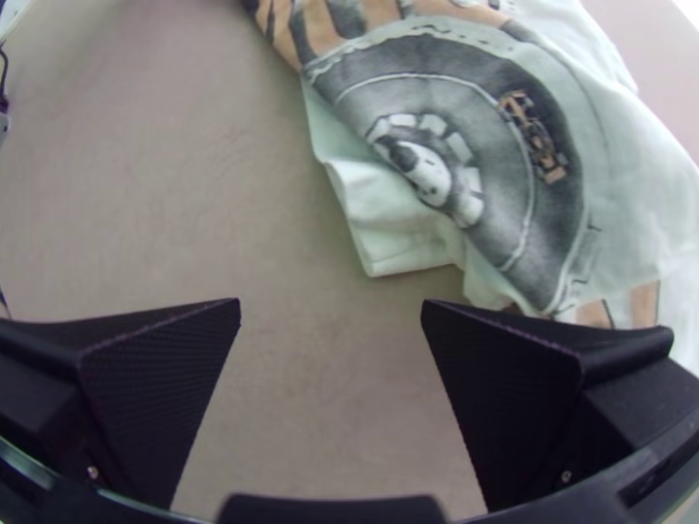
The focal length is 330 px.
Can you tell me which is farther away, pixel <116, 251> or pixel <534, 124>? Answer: pixel <116, 251>
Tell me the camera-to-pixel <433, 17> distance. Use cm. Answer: 11.7
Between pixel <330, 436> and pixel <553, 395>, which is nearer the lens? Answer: pixel <553, 395>
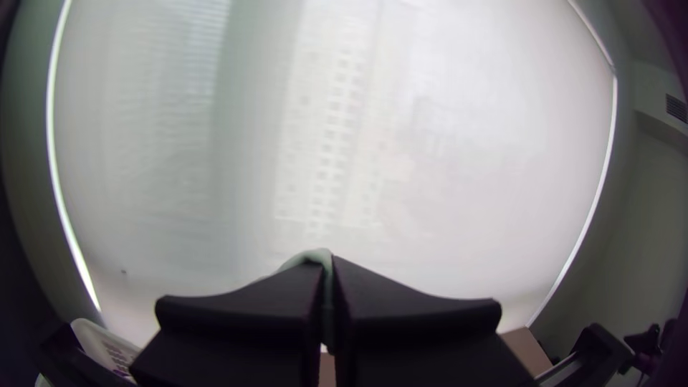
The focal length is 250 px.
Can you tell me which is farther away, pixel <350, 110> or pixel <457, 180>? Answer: pixel <457, 180>
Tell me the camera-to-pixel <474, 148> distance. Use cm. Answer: 44.5
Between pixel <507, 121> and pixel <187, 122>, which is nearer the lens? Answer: pixel <187, 122>
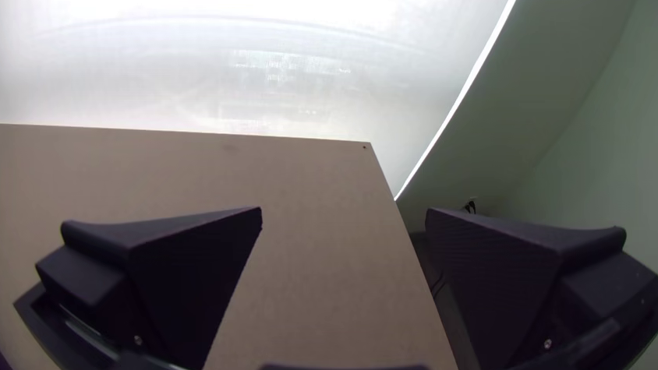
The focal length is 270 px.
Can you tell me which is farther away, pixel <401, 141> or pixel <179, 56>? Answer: pixel <401, 141>
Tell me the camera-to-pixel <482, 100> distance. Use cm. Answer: 68.2
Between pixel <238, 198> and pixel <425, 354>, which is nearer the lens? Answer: pixel <425, 354>
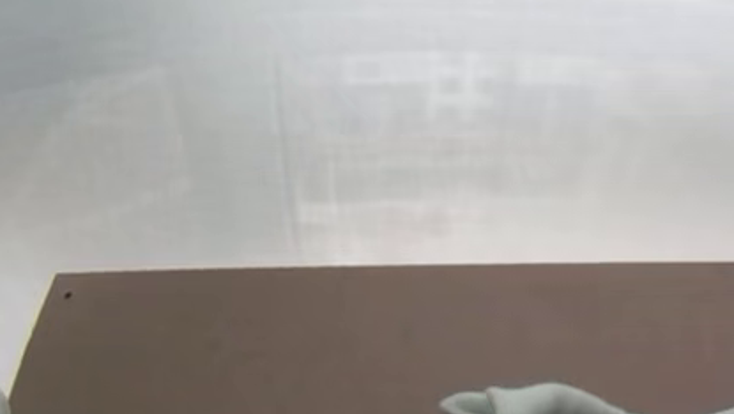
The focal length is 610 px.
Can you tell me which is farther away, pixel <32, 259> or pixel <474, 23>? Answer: pixel <32, 259>
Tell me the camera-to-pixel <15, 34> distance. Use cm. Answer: 45.1
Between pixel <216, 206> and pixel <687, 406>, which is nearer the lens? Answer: pixel <687, 406>
